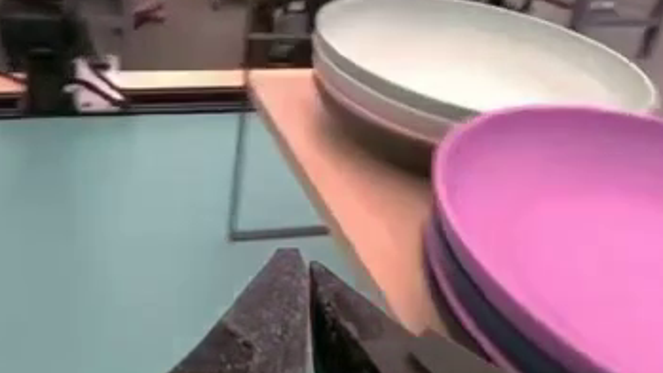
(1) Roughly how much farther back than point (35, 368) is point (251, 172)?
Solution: 25.9 cm
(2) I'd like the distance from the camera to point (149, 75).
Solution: 80.9 cm
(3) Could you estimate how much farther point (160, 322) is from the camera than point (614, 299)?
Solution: 17.2 cm
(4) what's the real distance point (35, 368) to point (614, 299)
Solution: 32.5 cm
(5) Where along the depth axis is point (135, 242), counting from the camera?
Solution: 49.9 cm
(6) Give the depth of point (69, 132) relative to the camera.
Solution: 64.2 cm
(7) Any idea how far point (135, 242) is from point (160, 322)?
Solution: 9.7 cm
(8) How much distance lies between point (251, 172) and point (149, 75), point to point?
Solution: 28.0 cm
